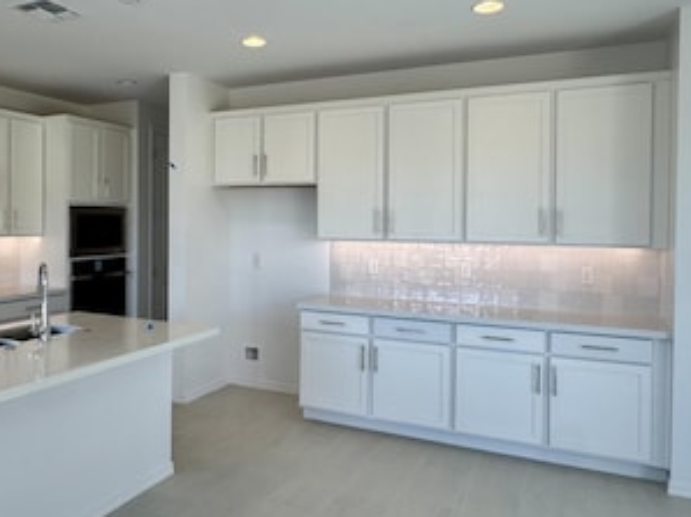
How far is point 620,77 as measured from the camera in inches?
153

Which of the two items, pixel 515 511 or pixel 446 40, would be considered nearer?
pixel 515 511

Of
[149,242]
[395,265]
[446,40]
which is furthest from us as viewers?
[149,242]

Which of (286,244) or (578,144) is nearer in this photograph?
(578,144)

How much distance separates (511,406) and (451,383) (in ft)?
1.26

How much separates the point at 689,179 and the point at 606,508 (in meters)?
1.83

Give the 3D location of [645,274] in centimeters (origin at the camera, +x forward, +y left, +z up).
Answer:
(424, -190, -9)

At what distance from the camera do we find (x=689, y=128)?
11.7ft

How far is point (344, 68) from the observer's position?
15.2ft

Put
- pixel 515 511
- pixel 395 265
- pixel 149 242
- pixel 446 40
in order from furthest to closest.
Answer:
pixel 149 242, pixel 395 265, pixel 446 40, pixel 515 511

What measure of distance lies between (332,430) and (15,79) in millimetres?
3845

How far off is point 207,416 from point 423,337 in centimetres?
174

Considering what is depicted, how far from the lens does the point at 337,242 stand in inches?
198

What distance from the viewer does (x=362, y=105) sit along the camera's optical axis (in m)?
4.48

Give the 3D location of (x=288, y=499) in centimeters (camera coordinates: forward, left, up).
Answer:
(331, 34, -129)

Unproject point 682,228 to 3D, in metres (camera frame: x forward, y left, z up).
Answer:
(3.61, -1.81, 0.18)

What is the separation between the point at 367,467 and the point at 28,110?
4.31 meters

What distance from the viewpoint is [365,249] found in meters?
4.90

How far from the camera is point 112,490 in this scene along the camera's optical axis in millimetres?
3067

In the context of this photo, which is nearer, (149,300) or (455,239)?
(455,239)

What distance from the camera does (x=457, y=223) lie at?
429cm

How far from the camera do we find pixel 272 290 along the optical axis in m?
5.25

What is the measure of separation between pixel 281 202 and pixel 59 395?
111 inches
